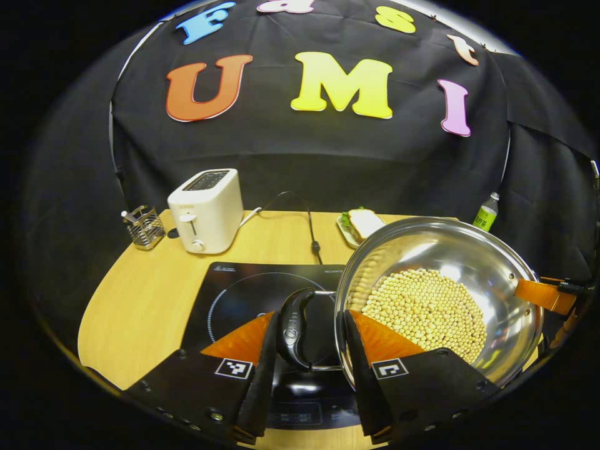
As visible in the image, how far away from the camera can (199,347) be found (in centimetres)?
19.4

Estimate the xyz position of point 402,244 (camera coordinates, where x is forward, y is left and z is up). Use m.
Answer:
(0.225, -0.128, -0.028)

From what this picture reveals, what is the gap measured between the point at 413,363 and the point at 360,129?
0.698 m

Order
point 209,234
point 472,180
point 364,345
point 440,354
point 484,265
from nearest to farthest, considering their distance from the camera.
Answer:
point 440,354 → point 364,345 → point 484,265 → point 209,234 → point 472,180

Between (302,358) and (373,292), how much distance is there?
0.132 m

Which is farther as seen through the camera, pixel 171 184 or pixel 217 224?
pixel 171 184

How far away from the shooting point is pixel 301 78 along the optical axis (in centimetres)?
48.7

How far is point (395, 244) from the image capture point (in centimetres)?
22.0

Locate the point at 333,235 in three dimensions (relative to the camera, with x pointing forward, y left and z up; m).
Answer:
(0.521, -0.088, -0.033)

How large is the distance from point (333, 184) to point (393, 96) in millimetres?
444

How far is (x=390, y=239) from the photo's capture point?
0.213 metres

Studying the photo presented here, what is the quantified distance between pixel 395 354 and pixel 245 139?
67.8 centimetres

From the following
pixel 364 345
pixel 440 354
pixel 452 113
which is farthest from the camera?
pixel 452 113

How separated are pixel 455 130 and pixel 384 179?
0.407 meters

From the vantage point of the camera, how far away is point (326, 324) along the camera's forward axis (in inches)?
9.22

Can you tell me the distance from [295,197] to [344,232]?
0.821ft

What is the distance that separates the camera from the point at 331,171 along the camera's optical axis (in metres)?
0.656

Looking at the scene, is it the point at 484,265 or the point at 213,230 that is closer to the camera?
the point at 484,265

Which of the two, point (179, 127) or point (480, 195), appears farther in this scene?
point (480, 195)

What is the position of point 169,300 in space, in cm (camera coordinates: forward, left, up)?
(29.1, 25.0, -15.6)

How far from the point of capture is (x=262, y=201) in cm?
69.6

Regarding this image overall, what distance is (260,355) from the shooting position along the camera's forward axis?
81 millimetres

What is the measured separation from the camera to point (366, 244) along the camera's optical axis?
191mm
